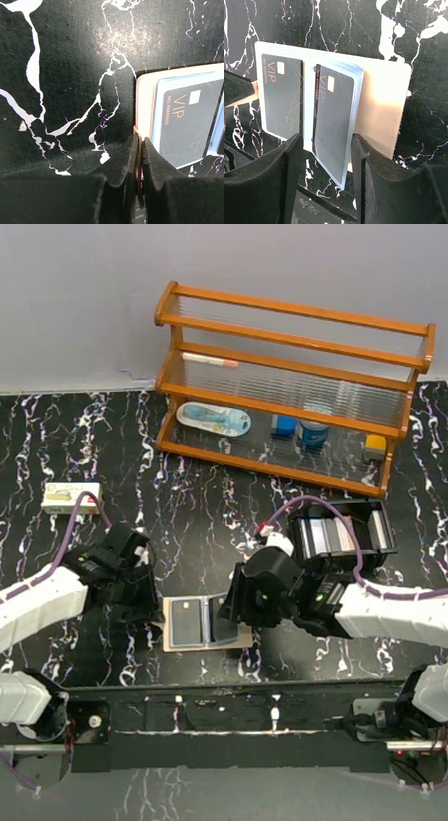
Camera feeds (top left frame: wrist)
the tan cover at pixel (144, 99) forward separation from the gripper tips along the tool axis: 15 mm
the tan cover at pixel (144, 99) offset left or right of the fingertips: right: 4 mm
